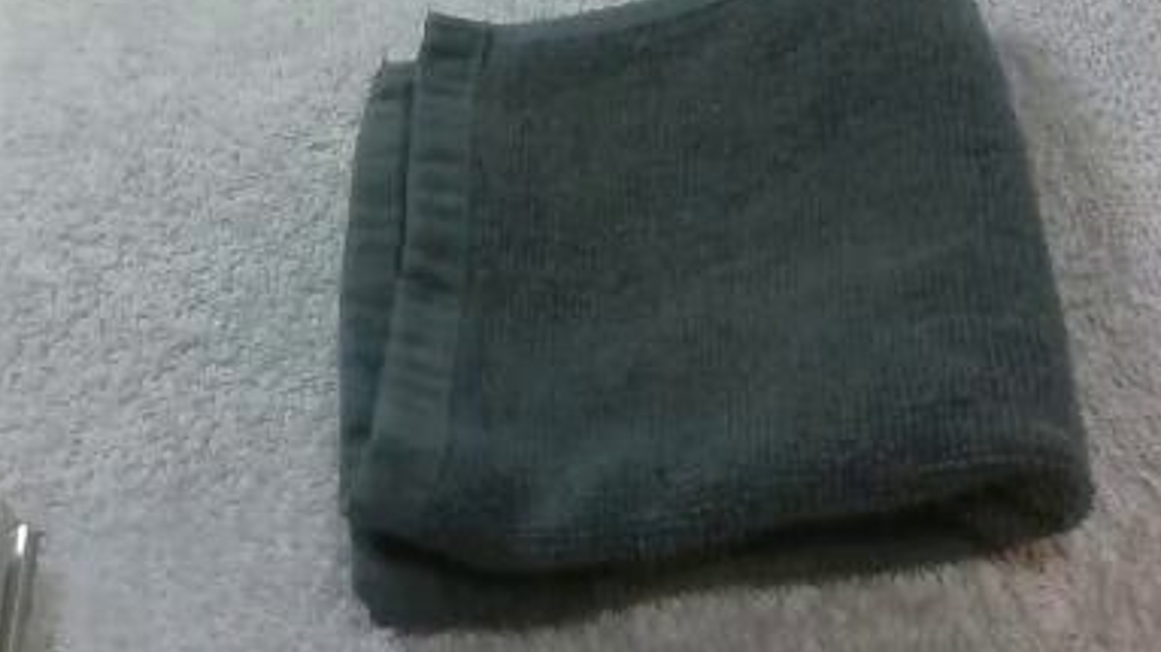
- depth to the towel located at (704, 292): 36.6 centimetres
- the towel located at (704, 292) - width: 13.9 centimetres
